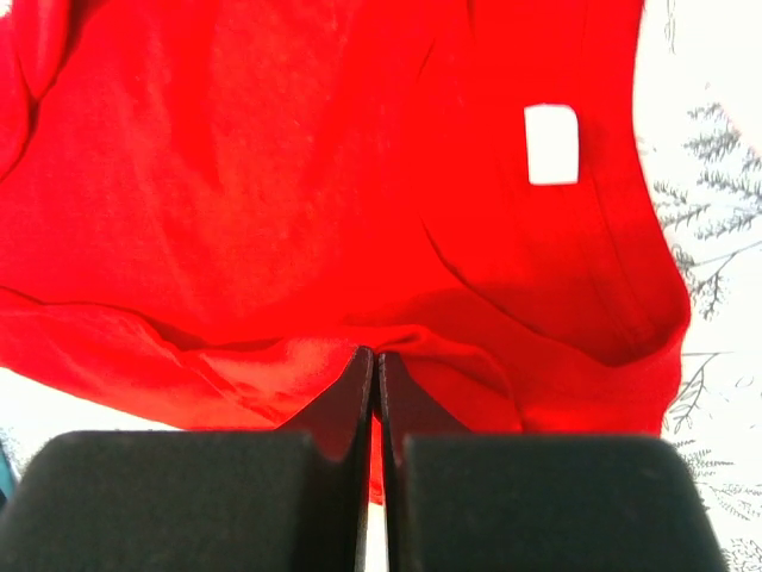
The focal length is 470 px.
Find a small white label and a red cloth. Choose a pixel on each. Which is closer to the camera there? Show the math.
Small white label: pixel (551, 124), depth: about 16.1 cm
Red cloth: pixel (253, 190), depth: about 24.6 cm
Depths: 16.1 < 24.6
Closer to the camera: small white label
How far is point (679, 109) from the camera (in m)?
0.151
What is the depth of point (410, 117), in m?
0.194
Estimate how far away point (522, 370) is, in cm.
19.8
